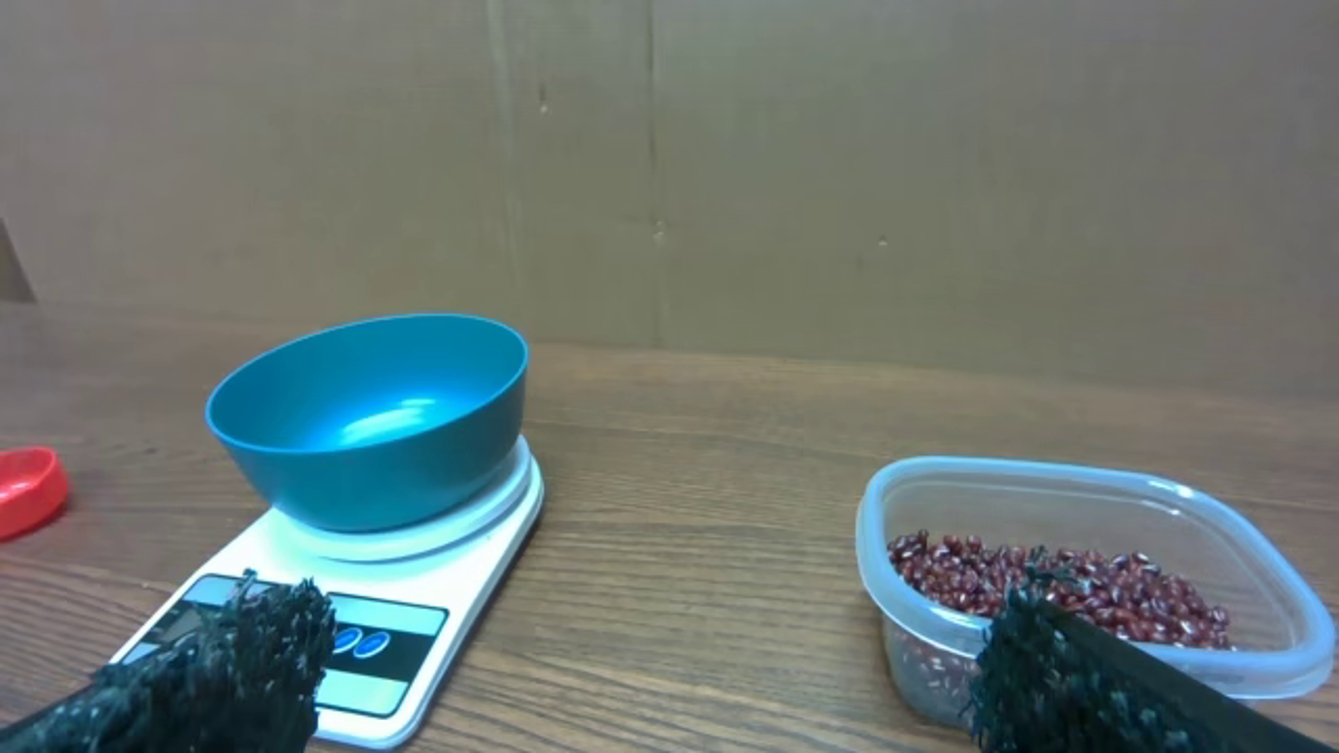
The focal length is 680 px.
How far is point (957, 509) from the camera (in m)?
0.33
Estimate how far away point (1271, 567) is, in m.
0.26
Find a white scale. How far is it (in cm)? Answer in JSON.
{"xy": [411, 578], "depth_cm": 33.9}
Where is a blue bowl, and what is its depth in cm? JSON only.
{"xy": [365, 421], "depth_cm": 44.0}
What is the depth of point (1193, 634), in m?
0.27
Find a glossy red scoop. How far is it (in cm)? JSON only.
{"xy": [34, 488], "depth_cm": 41.6}
